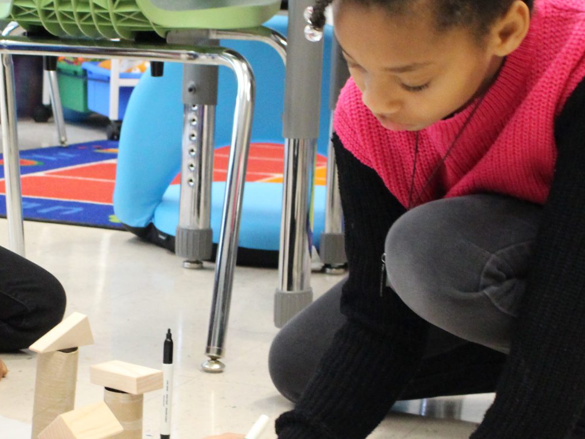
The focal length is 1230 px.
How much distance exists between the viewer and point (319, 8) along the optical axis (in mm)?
1079

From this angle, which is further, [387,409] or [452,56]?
[387,409]

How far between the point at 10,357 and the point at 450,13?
0.89m

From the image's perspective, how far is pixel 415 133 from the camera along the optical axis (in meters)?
1.30

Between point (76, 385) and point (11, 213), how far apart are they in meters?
0.66

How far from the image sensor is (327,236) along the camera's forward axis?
235cm

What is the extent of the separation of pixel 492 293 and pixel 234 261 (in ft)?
1.80

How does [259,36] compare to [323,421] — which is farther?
[259,36]

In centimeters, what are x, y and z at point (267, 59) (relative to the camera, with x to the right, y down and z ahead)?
(-6, -36, 278)

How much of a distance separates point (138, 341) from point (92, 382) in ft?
1.52

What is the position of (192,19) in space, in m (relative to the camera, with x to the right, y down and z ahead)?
(-0.14, -0.27, 1.66)

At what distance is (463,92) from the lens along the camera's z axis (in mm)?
1121

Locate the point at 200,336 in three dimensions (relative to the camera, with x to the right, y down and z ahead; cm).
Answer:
(-14, 17, 182)

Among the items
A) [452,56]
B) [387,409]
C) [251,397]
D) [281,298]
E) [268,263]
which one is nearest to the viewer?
[452,56]

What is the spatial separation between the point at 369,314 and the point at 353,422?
0.38 ft

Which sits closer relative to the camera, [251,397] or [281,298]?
[251,397]

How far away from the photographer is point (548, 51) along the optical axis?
118cm

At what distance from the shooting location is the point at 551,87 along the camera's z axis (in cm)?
116

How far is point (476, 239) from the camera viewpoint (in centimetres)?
123

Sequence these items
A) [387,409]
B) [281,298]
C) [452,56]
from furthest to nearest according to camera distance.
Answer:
[281,298]
[387,409]
[452,56]

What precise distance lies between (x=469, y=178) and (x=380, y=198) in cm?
10

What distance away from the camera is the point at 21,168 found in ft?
12.1

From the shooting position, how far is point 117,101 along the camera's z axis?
4.69m
